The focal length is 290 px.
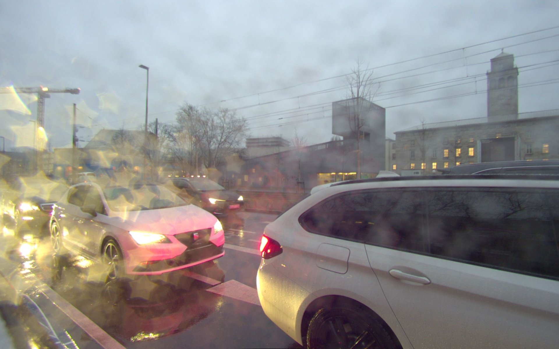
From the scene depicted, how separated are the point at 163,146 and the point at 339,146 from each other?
4048cm

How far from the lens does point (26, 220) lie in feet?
28.7

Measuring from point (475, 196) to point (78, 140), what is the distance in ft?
117

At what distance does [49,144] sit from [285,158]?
33847mm

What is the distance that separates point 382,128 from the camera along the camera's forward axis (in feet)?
159

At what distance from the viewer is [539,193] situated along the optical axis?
1.52 meters

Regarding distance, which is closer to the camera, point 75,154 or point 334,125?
point 75,154

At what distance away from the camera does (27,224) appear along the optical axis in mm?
8767

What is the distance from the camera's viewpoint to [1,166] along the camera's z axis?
53573mm

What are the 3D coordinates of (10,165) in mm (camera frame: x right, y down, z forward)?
(-45055, -1277, 49439)

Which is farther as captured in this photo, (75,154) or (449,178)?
(75,154)

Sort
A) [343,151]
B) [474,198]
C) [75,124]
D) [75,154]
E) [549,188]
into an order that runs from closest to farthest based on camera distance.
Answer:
[549,188] < [474,198] < [75,154] < [75,124] < [343,151]

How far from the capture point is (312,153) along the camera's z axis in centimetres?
4775

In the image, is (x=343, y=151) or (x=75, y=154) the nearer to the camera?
(x=75, y=154)

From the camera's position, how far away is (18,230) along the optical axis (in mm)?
8595

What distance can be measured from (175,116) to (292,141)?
58.6 metres

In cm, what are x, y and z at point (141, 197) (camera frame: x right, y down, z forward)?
(-276, 47, 597)

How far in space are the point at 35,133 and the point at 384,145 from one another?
51110 millimetres

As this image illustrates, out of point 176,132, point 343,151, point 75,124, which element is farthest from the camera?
point 176,132

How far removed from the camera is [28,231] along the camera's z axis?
8.51 meters

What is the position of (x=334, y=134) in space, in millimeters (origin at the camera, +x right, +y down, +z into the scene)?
(9162, -5956, 45199)

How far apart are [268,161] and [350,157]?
55.1 feet

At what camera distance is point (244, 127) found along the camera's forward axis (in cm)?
7770
